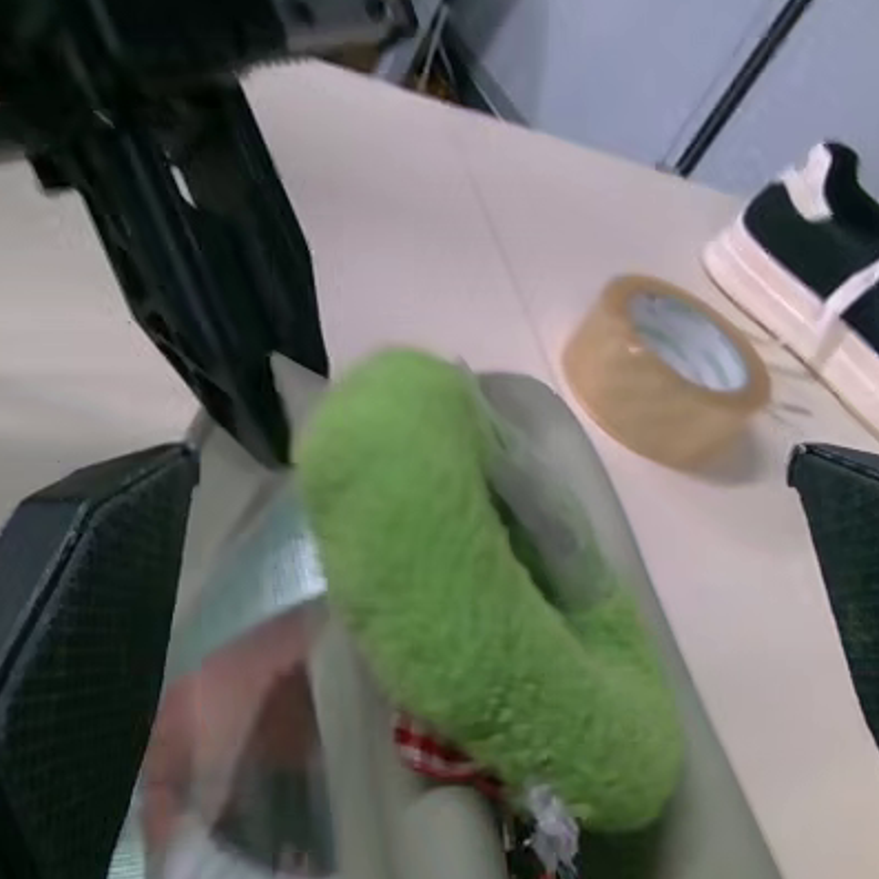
How long is the fuzzy lime green plush keychain at pixel (468, 583) please, in m? Round it.

Roughly 0.06m.

